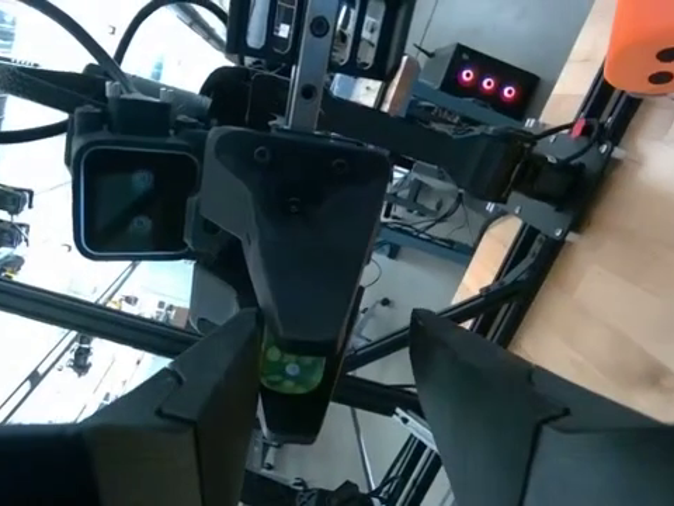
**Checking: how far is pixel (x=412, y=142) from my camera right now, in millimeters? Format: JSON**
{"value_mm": 518}

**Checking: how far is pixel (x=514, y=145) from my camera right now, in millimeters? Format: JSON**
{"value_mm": 551}

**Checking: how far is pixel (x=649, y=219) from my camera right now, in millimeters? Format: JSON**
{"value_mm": 489}

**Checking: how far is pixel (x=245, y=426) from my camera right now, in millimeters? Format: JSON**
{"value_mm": 85}

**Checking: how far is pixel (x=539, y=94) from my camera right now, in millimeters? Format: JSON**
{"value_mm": 2318}

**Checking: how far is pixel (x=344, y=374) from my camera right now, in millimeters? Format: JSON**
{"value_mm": 647}

